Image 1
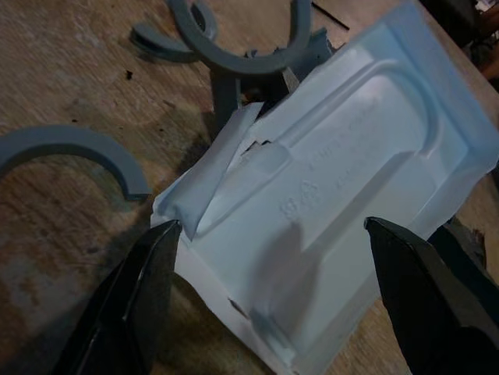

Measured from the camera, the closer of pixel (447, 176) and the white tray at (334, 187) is the white tray at (334, 187).
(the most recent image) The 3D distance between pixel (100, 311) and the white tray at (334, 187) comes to 116 mm.
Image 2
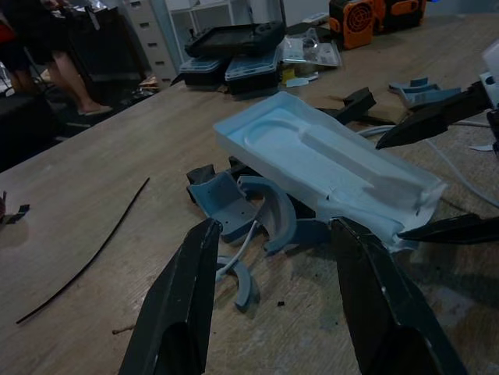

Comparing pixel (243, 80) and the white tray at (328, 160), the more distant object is pixel (243, 80).
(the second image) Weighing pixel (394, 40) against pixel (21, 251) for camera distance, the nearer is pixel (21, 251).
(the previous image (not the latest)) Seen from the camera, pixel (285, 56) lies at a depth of 137 mm.
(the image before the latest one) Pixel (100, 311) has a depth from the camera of 66 mm.
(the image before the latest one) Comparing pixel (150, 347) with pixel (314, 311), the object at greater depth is pixel (314, 311).
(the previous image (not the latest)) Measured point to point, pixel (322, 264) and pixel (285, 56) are 92 mm apart.
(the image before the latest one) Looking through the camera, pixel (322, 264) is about 138 mm away.
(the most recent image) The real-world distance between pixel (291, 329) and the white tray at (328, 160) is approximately 152 mm.
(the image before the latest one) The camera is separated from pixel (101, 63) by 167 mm.
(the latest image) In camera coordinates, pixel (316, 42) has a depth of 652 mm.
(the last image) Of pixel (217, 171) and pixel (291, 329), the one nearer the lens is pixel (291, 329).
